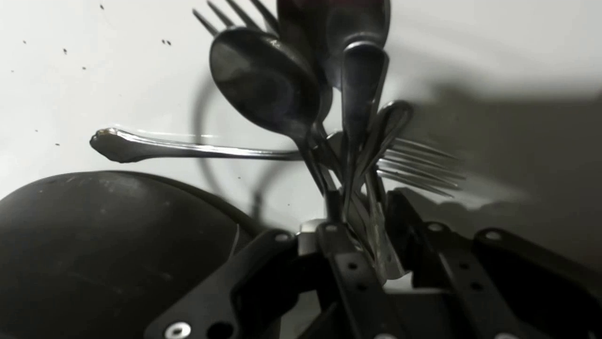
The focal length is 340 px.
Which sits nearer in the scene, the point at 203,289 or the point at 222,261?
the point at 203,289

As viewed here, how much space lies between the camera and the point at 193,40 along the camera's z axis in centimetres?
14.4

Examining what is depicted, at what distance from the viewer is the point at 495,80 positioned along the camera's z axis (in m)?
0.142

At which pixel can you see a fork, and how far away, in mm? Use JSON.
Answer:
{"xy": [414, 165], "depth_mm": 169}

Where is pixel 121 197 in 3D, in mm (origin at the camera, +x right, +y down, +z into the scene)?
(-85, 12, 162)

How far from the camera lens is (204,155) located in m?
0.177

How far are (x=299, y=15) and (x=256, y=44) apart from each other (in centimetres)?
2.0

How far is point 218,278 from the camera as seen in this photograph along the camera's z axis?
100 mm

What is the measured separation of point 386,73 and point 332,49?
2.6 centimetres

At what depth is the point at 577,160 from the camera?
6.26 inches

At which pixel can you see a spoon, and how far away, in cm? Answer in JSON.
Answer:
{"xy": [263, 80], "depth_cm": 13.5}

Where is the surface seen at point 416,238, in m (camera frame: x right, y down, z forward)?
(0.044, 0.026, 0.133)

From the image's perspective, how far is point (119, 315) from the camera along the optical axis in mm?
120

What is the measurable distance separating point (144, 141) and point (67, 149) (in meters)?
0.046

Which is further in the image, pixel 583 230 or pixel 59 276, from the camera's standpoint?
pixel 583 230

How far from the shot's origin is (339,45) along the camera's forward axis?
0.135 m

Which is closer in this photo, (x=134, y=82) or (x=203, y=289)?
(x=203, y=289)

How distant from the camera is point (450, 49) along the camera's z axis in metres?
0.137

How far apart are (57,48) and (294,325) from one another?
0.226m
